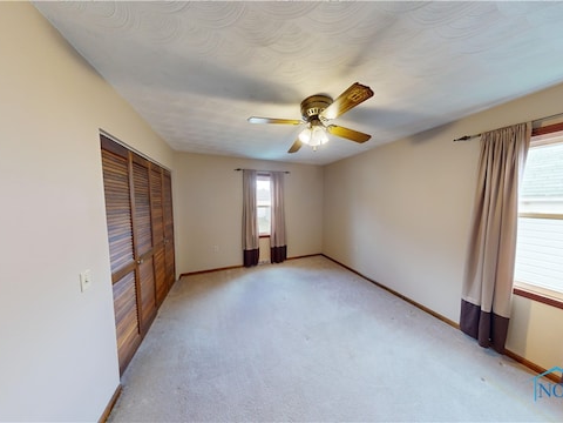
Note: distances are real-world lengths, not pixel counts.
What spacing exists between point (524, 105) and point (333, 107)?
1.64m

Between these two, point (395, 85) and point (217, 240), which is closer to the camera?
point (395, 85)

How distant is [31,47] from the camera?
88cm

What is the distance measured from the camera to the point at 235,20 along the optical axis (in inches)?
37.3

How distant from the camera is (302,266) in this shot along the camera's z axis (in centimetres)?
398

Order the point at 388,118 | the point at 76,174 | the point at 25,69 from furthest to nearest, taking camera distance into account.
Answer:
the point at 388,118 → the point at 76,174 → the point at 25,69

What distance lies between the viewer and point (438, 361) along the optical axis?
1750 mm

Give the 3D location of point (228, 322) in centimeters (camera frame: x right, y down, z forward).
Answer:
(-59, 123, 232)

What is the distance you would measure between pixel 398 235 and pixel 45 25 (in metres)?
3.47

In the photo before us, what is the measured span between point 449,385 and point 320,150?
292 cm

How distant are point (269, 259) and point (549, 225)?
3588 mm

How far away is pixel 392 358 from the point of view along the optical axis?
178 cm

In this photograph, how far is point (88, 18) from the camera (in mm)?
932

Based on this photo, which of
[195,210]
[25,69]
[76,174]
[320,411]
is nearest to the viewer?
[25,69]

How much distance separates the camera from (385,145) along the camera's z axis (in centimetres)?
296

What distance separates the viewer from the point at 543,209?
1596mm

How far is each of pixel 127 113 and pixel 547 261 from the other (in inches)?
139

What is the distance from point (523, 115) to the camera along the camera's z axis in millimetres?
1653

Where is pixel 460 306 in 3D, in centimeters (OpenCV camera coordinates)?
(186, 98, 213)

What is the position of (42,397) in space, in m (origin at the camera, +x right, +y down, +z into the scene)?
(-1.05, 0.82, 0.93)

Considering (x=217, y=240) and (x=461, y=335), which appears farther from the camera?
(x=217, y=240)

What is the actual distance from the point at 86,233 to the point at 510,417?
112 inches

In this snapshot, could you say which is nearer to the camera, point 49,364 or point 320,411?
point 49,364
